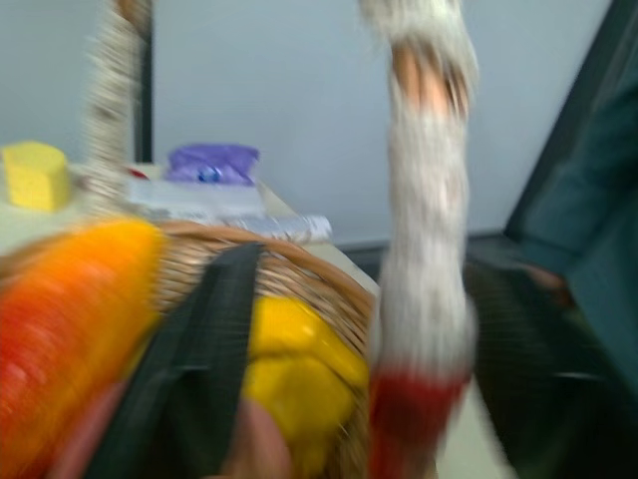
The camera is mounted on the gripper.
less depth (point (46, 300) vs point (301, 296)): point (46, 300)
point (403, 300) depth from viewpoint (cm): 7.4
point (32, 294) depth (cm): 14.5
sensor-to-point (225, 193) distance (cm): 51.4
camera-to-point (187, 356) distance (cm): 6.4
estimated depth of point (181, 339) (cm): 6.7
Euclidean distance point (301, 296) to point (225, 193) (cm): 32.3
